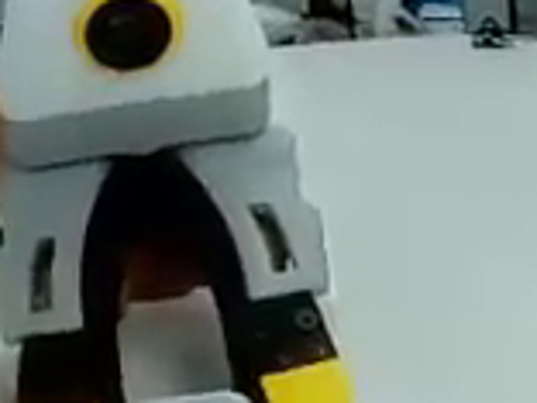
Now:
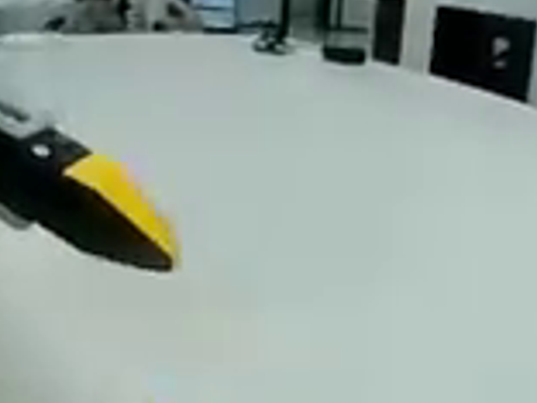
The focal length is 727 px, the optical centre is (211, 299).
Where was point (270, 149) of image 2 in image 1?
[478, 135]
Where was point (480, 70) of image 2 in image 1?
out of view
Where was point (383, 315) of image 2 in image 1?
out of view
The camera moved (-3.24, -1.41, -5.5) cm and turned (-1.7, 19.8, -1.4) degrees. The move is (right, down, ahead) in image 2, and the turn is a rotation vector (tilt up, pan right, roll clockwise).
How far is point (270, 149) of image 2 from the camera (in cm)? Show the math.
In image 1: (478, 135)
Lens distortion: too large to triangulate
Estimated depth ≈ 66.9 cm
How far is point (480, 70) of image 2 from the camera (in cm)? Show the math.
In image 1: out of view, so can't triangulate
Estimated depth ≈ 262.2 cm
